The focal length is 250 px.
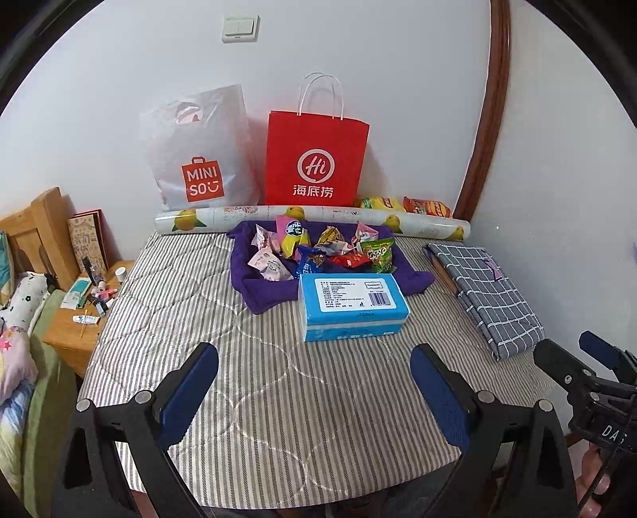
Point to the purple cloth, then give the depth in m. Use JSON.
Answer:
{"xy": [263, 293], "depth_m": 0.373}

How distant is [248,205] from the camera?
0.550m

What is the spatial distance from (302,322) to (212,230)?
0.318 m

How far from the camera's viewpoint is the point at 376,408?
10.84 inches

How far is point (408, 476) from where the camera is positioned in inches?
8.00

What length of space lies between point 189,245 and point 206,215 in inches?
2.94

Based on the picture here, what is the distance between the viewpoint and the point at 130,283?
0.376m

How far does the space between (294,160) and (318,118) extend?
0.112 meters

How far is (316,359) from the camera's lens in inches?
12.77

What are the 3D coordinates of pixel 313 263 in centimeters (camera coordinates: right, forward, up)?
(-0.2, 43.2, 2.4)

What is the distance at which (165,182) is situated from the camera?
0.450m

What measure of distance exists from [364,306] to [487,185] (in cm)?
71.6

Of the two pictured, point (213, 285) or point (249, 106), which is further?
point (249, 106)

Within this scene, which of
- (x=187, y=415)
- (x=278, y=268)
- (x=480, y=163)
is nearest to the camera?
(x=187, y=415)

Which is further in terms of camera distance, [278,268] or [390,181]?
[390,181]

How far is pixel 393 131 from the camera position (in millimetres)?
589

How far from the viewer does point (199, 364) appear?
8.9cm

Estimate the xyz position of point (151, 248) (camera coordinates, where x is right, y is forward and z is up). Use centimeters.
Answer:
(-36.6, 46.1, 6.4)

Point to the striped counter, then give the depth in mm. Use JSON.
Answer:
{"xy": [279, 399], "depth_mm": 273}
